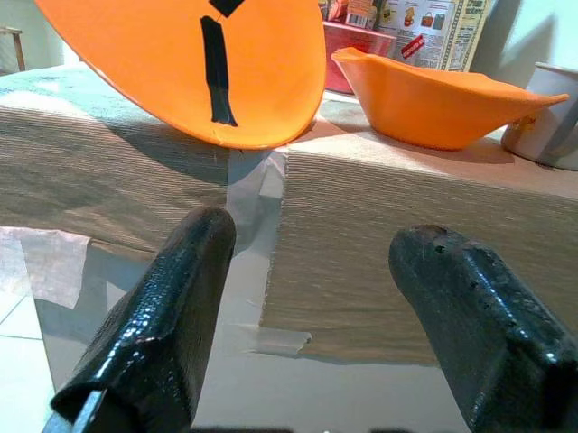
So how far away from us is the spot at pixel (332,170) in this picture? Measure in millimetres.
251 mm

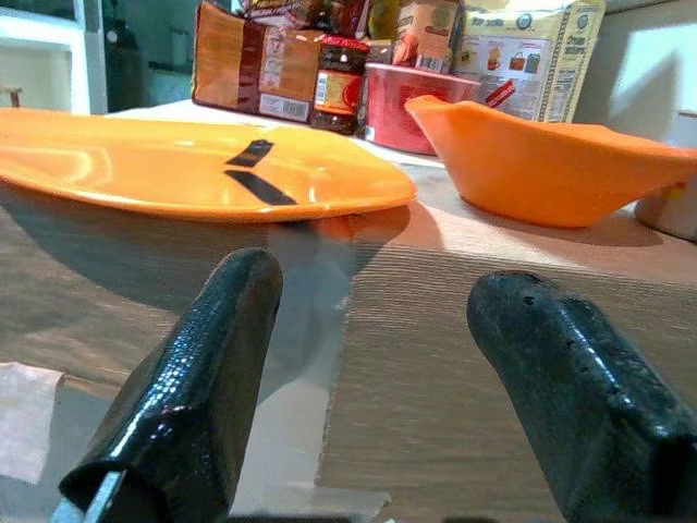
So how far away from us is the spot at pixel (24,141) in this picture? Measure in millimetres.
231 mm

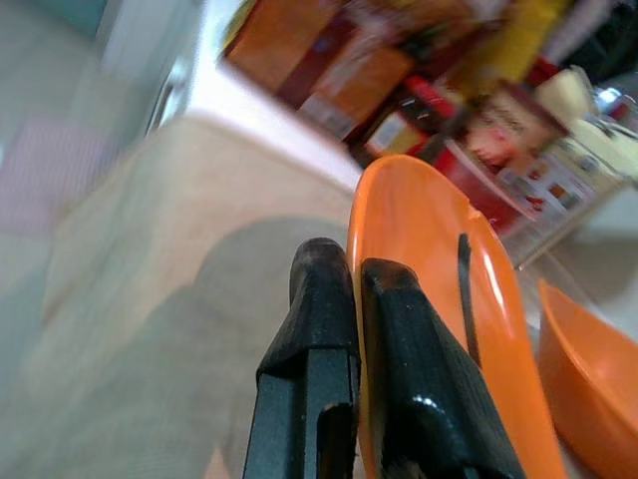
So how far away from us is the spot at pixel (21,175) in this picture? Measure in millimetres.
1105 mm

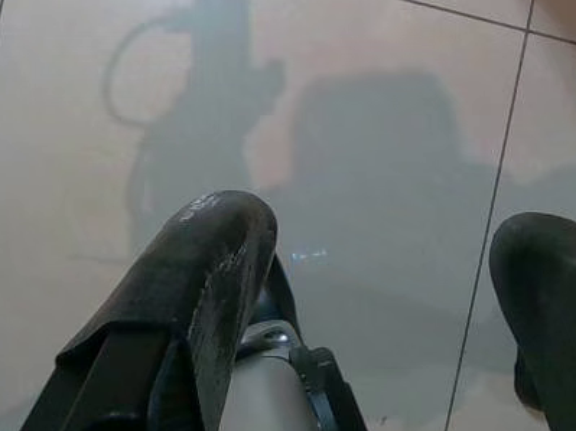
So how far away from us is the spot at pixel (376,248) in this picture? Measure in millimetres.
662 mm

